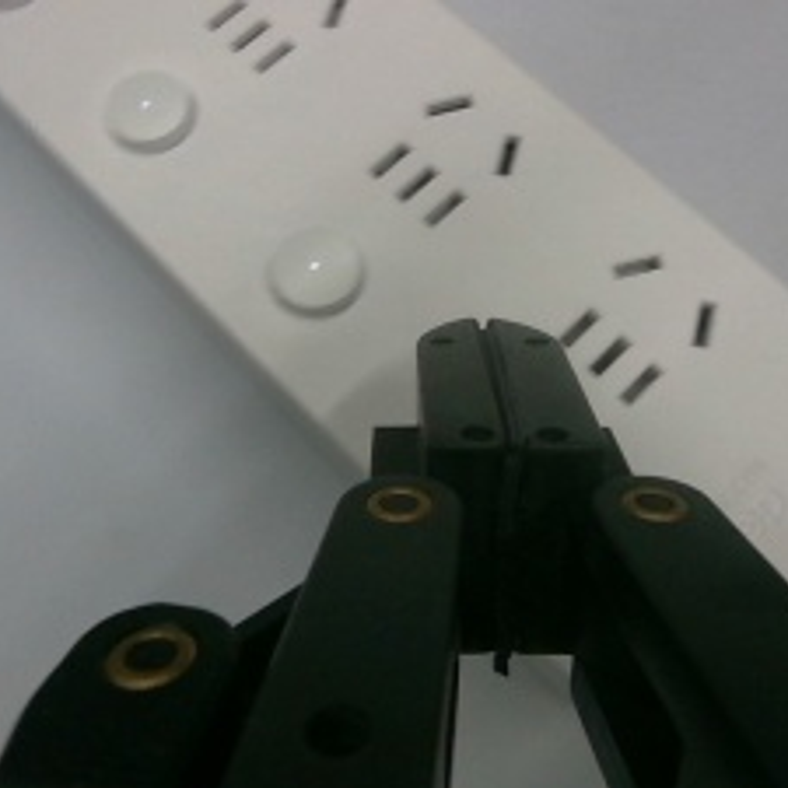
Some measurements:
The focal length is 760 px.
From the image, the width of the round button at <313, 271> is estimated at 1.4 cm.
